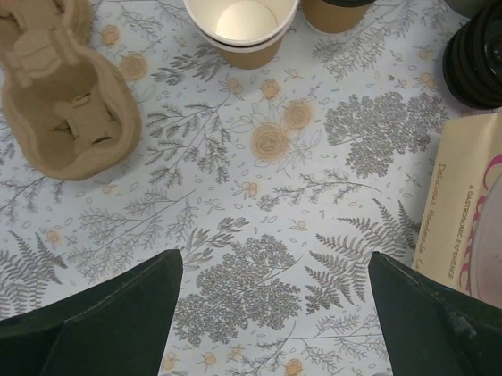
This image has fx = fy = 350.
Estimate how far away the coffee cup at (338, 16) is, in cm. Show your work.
True size ≈ 5.6 cm
Opposite edges: (305, 16), (363, 16)
Apparent size = 363 - 305 = 58 px
Depth = focal length * true size / apparent size = 350 * 5.6 / 58 = 33.8 cm
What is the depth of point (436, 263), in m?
0.319
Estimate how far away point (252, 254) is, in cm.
37.9
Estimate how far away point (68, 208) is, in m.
0.371
